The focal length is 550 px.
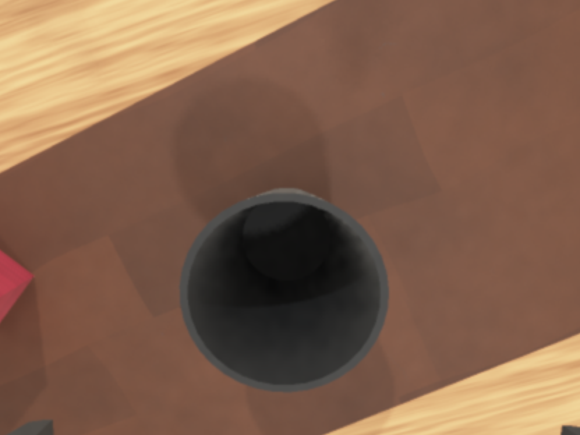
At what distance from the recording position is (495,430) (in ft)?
1.058

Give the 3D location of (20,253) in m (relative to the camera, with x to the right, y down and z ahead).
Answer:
(-0.152, 0.020, 0.303)

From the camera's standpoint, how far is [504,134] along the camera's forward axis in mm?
291

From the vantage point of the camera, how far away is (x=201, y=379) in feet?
1.039

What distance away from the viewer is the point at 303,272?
30.1cm

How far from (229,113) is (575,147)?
7.02 inches

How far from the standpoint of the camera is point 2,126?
29.2cm

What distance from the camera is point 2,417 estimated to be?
0.322 meters

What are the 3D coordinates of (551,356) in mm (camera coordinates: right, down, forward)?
(147, 78, 314)

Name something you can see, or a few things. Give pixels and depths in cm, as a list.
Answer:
- cup [283,292]: 28.7 cm

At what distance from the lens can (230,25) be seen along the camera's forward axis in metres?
0.283

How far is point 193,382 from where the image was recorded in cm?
31.7

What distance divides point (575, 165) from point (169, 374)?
24.9 cm

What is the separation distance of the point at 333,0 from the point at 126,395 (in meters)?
0.246
